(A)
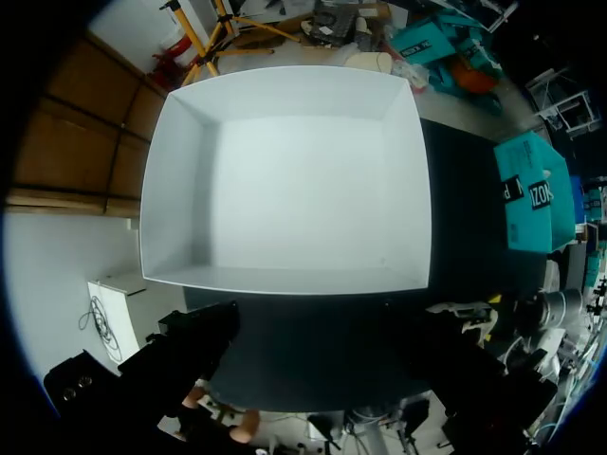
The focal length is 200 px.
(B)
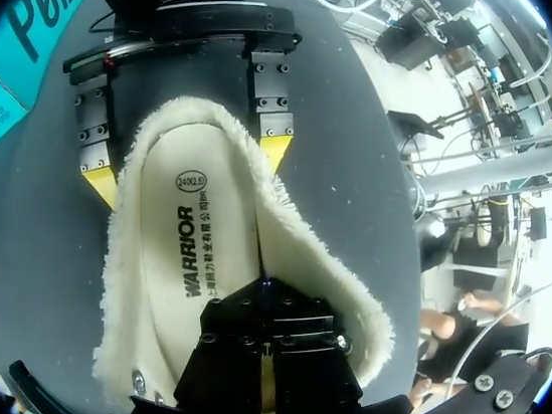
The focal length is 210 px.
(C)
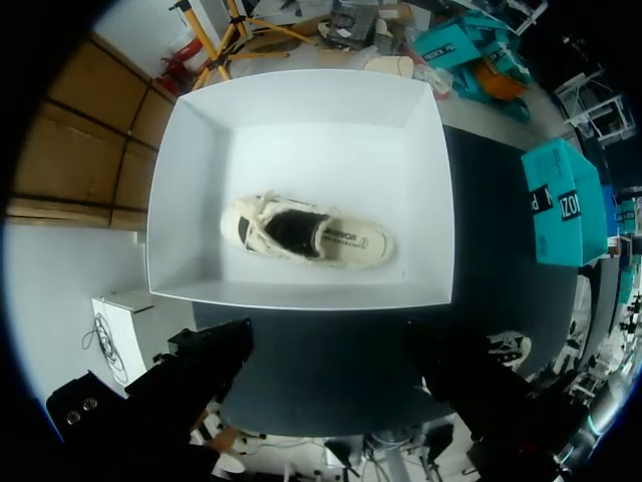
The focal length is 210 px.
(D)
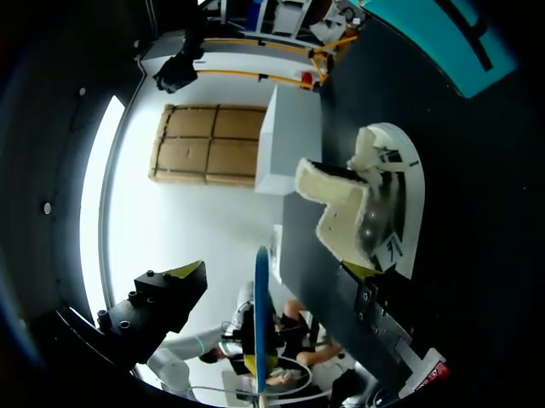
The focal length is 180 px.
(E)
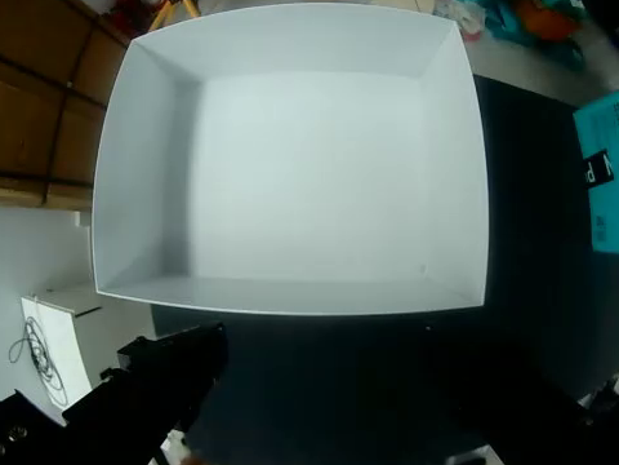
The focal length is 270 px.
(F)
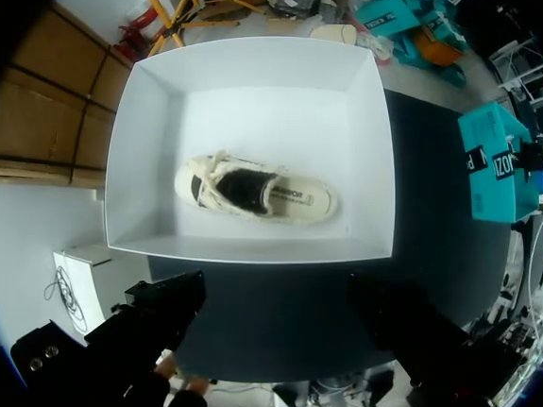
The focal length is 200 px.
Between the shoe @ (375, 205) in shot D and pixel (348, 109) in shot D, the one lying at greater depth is pixel (348, 109) in shot D.
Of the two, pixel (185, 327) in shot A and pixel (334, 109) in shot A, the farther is pixel (334, 109) in shot A.
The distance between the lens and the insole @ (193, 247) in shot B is 109mm.
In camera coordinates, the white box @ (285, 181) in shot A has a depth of 342mm.
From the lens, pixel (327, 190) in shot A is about 342mm away.
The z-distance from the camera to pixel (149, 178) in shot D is 1467mm.
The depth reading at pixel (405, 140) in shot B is 839mm.
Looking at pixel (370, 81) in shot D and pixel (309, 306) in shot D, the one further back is pixel (309, 306) in shot D.
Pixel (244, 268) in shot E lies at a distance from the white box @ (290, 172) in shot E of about 137mm.
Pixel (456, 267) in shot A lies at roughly 344mm from the camera.
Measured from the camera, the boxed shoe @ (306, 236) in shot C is 264mm away.
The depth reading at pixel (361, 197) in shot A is 343mm.
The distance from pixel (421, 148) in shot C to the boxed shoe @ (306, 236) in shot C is 212mm.
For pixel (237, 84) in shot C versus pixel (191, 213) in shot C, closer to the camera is pixel (237, 84) in shot C.
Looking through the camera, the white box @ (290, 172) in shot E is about 344mm away.
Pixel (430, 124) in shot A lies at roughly 344mm from the camera.
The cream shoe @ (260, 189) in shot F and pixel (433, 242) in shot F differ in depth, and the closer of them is the cream shoe @ (260, 189) in shot F.
